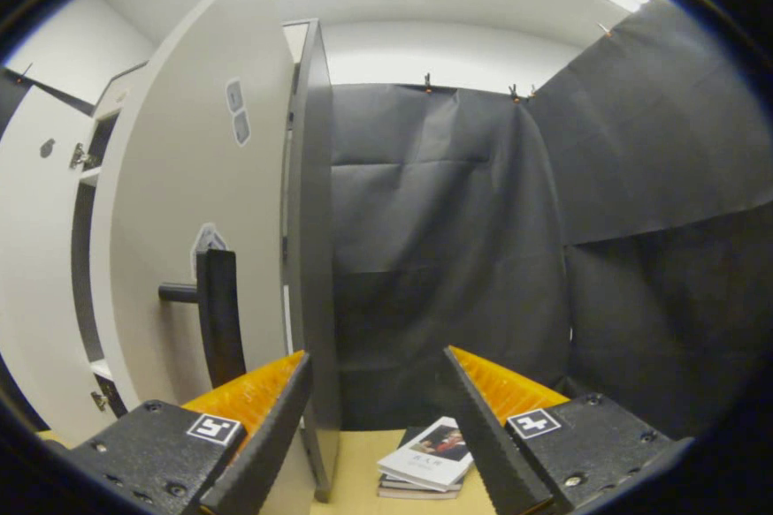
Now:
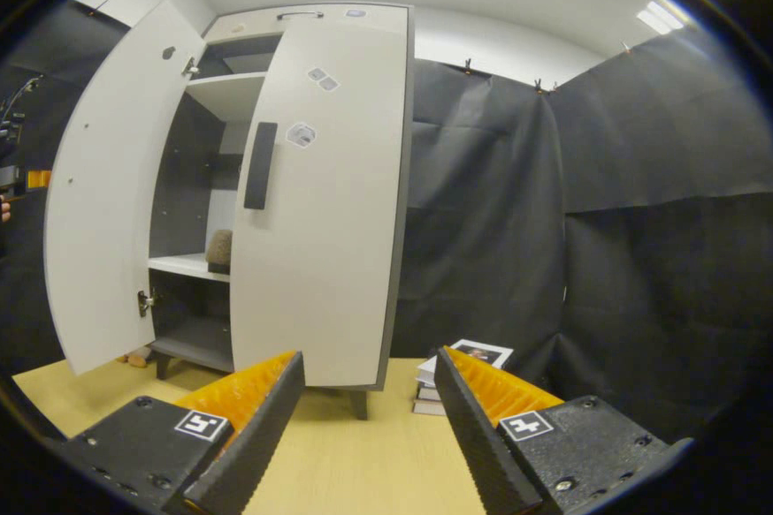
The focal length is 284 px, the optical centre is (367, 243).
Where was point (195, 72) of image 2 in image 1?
[86, 161]
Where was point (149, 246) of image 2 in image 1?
[84, 348]
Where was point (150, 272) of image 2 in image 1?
[96, 377]
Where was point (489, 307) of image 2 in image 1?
hidden
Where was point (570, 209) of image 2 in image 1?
[570, 241]
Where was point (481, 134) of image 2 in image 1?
[451, 165]
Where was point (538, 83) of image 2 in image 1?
[513, 90]
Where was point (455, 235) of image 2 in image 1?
[433, 294]
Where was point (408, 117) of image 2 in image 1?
[296, 196]
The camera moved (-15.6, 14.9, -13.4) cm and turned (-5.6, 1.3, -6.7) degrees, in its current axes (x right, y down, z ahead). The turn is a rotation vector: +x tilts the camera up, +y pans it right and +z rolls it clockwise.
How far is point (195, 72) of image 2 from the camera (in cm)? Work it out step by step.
Match in image 1: (86, 161)
Lens distortion: too large to triangulate
Depth ≈ 44.8 cm
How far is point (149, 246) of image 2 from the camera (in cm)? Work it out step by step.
Match in image 1: (84, 348)
Lens distortion: too large to triangulate
Depth ≈ 46.3 cm
